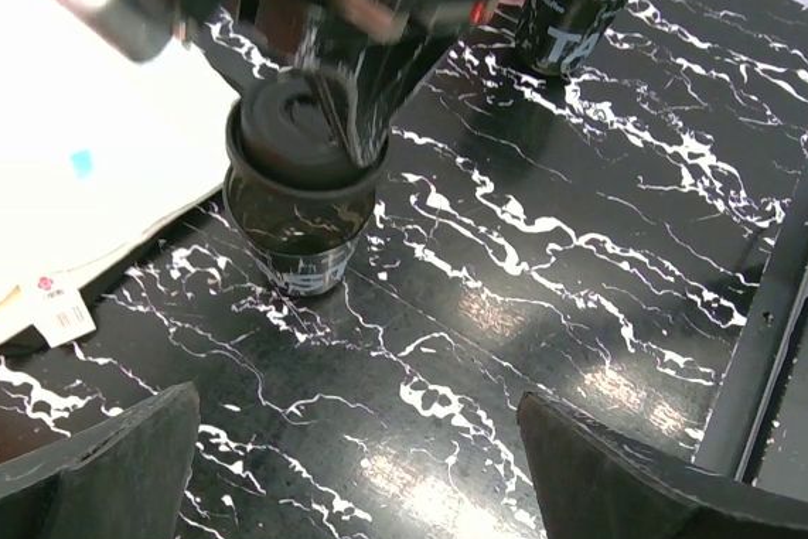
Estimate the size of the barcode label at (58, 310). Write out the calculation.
True size ≈ 4.5 cm
Edges: (43, 277), (72, 340)
Size in pixels = √((72 - 43)² + (340 - 277)²) = 69 px
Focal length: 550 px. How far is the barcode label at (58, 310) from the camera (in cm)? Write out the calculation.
Distance from the camera = focal length × true size / size in pixels = 550 × 4.5 / 69 = 35.9 cm
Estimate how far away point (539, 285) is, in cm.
42.1
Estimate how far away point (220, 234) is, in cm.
40.9
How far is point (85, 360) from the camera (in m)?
0.369
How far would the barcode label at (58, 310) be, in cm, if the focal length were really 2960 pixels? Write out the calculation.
Distance from the camera = focal length × true size / size in pixels = 2960 × 4.5 / 69 = 193.0 cm
